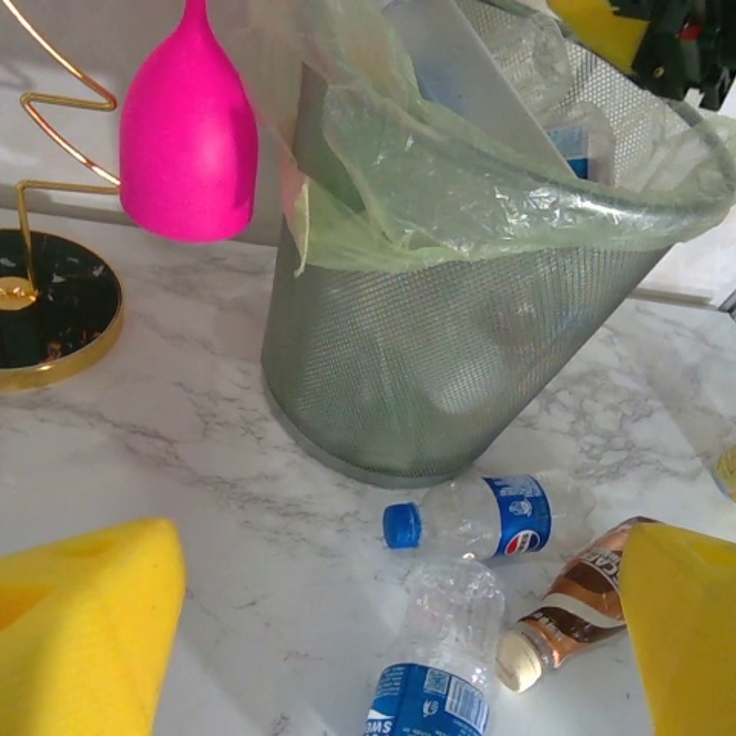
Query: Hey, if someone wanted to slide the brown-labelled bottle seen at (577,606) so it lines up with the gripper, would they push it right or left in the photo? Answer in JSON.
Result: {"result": "left"}
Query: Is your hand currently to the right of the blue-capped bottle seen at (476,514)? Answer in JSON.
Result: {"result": false}
